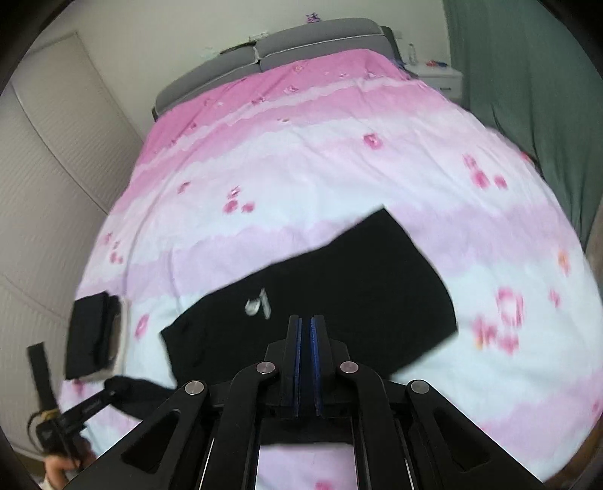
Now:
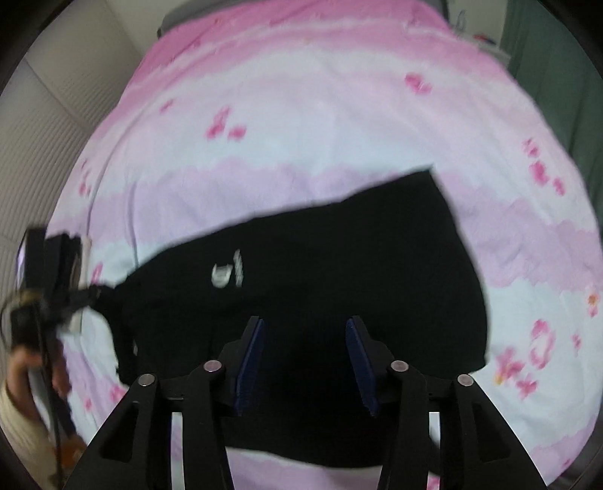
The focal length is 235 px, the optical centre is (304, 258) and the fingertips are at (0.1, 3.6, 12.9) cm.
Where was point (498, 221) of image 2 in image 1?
[446, 228]
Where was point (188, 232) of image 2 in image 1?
[223, 282]
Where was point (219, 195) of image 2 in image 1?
[244, 253]
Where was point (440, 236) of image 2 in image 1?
[402, 253]
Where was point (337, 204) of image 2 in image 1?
[326, 246]
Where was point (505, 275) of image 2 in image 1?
[462, 265]
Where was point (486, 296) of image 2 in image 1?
[448, 286]
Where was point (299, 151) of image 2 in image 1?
[294, 215]
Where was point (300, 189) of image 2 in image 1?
[299, 241]
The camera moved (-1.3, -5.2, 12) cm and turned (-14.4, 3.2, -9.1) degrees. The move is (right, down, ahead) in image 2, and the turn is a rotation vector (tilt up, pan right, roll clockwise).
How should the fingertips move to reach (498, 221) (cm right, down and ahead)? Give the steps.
Match in image 1: (446, 228)
Lens distortion: too large to triangulate
Estimated depth ~ 21.5 cm
Right of the camera ~ 24.2 cm
Down from the camera ~ -4.6 cm
From the fingertips = (right, down, depth) - fingertips = (24.2, -4.6, 21.5) - (0.1, 3.6, 12.9) = (24.1, -8.2, 8.6) cm
If I closed now, would that point be between the fingertips? no
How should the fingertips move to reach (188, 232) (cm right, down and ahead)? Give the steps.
Match in image 1: (223, 282)
Lens distortion: too large to triangulate
Estimated depth ~ 29.9 cm
Right of the camera ~ -16.3 cm
Down from the camera ~ -3.7 cm
From the fingertips = (right, down, depth) - fingertips = (-16.3, -3.7, 29.9) - (0.1, 3.6, 12.9) = (-16.4, -7.3, 17.0) cm
If I closed now, would that point be between the fingertips? no
